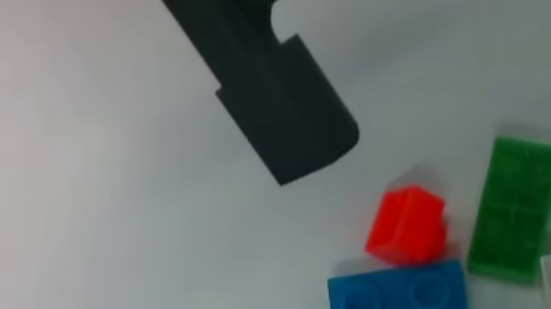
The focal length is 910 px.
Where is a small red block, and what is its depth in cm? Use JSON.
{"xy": [407, 224], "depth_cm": 20.6}
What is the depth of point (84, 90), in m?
0.24
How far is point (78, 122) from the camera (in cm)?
23.5
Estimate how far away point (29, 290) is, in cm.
22.5
